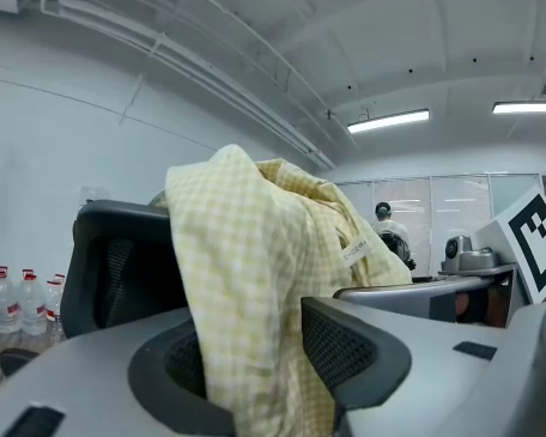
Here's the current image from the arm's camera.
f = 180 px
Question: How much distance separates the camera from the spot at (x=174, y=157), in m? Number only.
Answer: 1.77

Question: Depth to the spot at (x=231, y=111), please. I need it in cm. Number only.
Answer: 232

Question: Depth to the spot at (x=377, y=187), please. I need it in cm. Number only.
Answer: 313

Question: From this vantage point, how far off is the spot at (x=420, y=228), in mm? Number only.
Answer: 2593

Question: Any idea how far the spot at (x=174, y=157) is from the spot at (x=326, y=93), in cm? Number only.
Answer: 276

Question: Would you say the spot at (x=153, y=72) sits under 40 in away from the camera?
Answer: Nope

